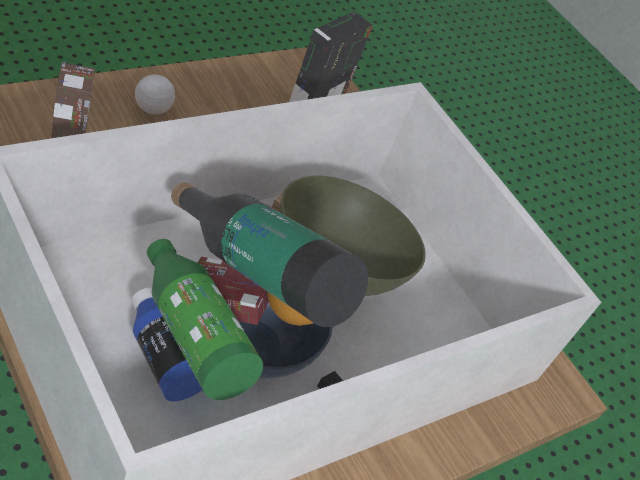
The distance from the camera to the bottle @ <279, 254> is 90.3 cm.
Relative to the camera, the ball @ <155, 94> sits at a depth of 130.5 cm.
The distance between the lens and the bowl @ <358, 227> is 123.4 cm.
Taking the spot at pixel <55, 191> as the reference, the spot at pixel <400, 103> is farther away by 21.5 cm.
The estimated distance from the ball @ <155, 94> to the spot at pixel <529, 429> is 67.7 cm.
